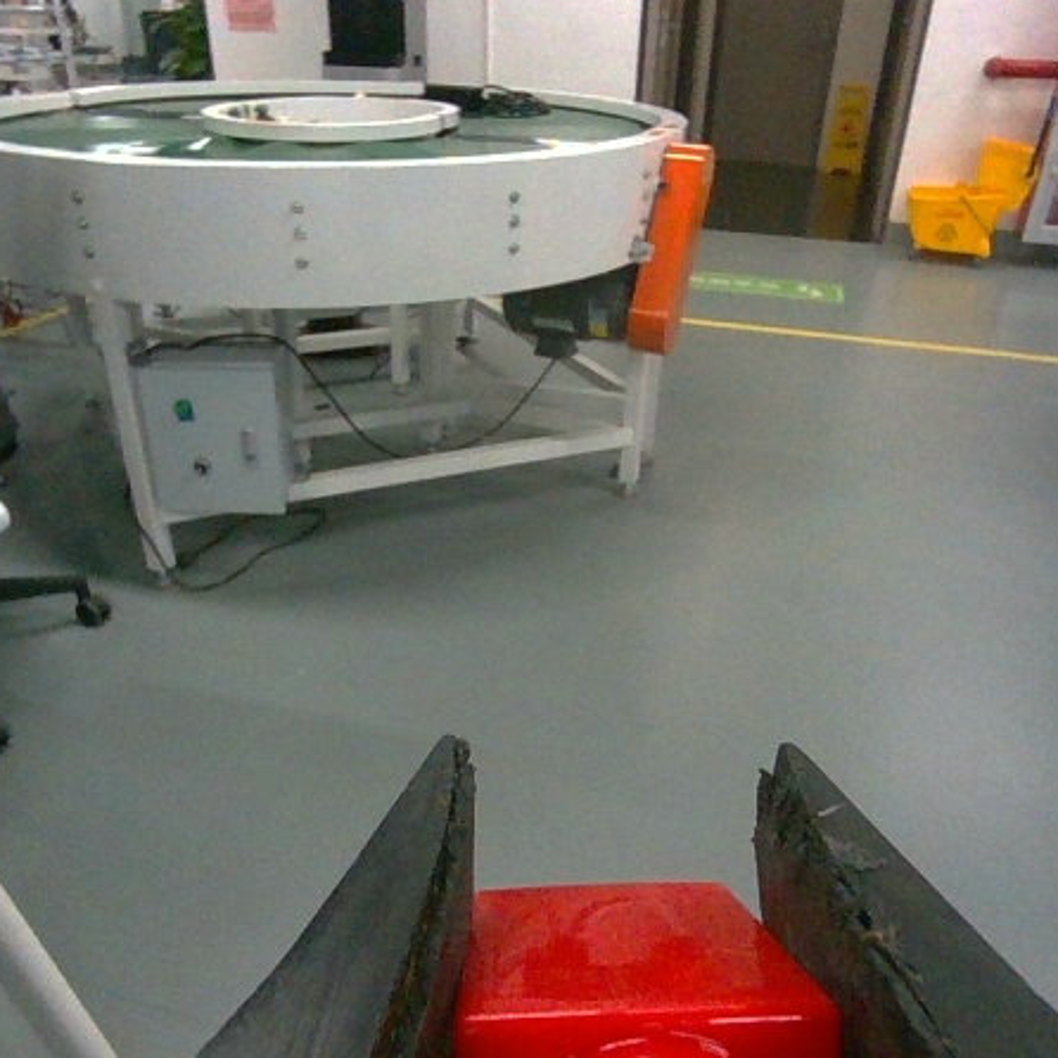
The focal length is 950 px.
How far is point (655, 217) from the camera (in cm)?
201.1
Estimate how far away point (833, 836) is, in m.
0.081
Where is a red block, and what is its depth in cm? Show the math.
Position in the image: (632, 988)
Endpoints: (461, 998), (829, 998)
Size in the image = 829 - 461 = 368 px
True size ~ 3.1 cm
Distance from the camera = focal length * true size / size in the image = 950 * 3.1 / 368 = 8.0 cm
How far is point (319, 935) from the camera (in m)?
0.071
